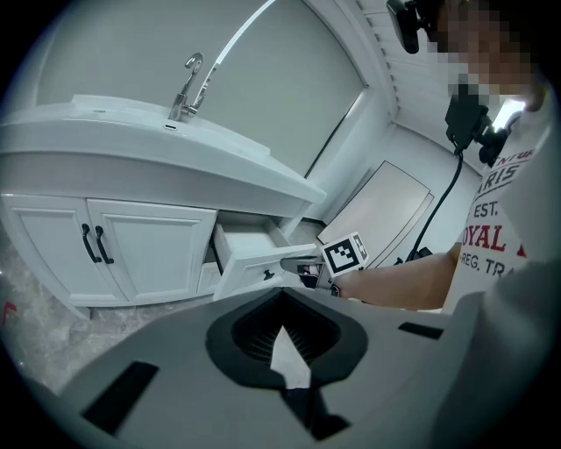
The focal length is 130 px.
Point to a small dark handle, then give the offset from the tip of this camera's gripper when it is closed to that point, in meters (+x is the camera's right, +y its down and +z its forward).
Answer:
[268, 274], offset (-0.044, 0.096, 0.269)

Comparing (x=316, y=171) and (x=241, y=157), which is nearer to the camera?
(x=241, y=157)

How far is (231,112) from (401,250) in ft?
9.687

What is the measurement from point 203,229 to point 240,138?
0.548m

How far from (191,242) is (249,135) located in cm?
145.8

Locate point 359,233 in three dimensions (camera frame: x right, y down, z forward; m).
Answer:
(1.230, 0.152, 1.886)

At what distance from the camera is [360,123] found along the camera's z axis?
62.70 inches

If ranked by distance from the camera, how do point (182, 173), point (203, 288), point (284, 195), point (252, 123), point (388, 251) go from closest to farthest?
point (182, 173) → point (284, 195) → point (203, 288) → point (252, 123) → point (388, 251)

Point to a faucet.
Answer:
(186, 89)

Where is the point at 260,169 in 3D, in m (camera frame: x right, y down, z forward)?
(-0.042, -0.114, 0.264)

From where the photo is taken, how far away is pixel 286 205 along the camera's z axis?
44.3 cm

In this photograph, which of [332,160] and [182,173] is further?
[332,160]

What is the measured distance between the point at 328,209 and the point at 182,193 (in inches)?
110.02

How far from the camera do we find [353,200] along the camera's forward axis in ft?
6.692

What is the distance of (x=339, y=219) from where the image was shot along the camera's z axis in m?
2.111

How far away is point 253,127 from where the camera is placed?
4.193 feet

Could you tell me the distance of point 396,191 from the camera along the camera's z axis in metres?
1.659

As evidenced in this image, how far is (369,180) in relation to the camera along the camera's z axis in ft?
6.373

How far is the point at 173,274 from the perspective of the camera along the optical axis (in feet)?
1.174
